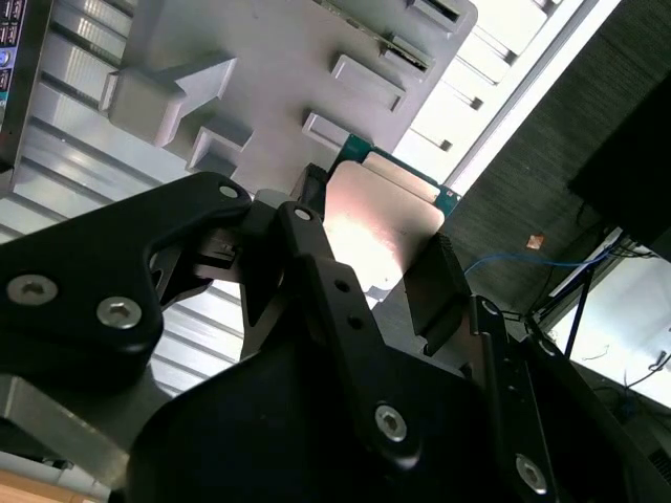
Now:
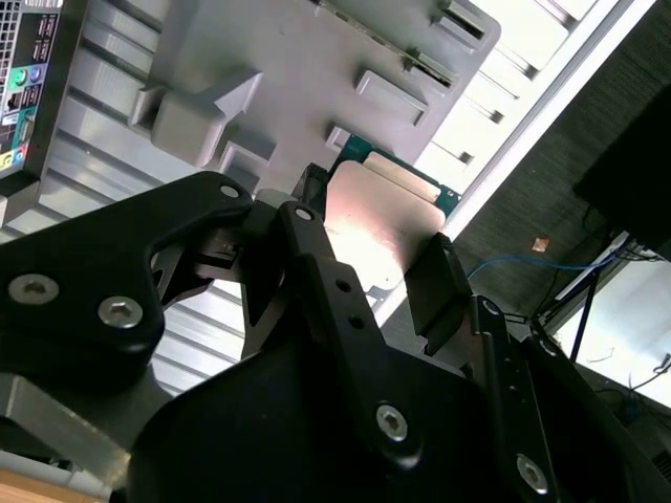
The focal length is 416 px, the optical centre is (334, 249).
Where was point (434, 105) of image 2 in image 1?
[411, 90]
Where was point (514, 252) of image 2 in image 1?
[508, 249]
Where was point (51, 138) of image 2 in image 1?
[24, 125]
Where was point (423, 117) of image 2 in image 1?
[399, 103]
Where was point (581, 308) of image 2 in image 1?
[575, 305]
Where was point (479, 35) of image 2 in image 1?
[454, 17]
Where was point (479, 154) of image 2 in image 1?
[458, 141]
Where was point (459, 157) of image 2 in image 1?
[440, 145]
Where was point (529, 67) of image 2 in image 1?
[509, 52]
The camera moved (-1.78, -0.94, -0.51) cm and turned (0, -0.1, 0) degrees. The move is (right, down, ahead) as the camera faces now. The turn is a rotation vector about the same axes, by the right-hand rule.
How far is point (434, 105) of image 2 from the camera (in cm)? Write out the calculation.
Match in image 1: (411, 90)
Lens distortion: small
Corrected for the turn = (411, 90) rotated by (0, 0.1, 0) degrees = (412, 90)
Disparity in x = 412 − 434 = -22 px
Pixels from centre = 412 − 334 = 78 px
Depth = (focal length × move right − pixels from centre × move ahead) / disparity = (416 × (-1.78) − 78 × (-0.51)) / (-22) = (-740.48 − (-39.78)) / (-22) = -700.7 / (-22) = 31.9 cm
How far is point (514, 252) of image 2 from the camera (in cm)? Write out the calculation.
Match in image 1: (508, 249)
Lens distortion: small
Corrected for the turn = (508, 249) rotated by (0, 0.1, 0) degrees = (509, 249)
Disparity in x = 509 − 514 = -5 px, too small to triangulate
Depth ≈ 136.5 cm
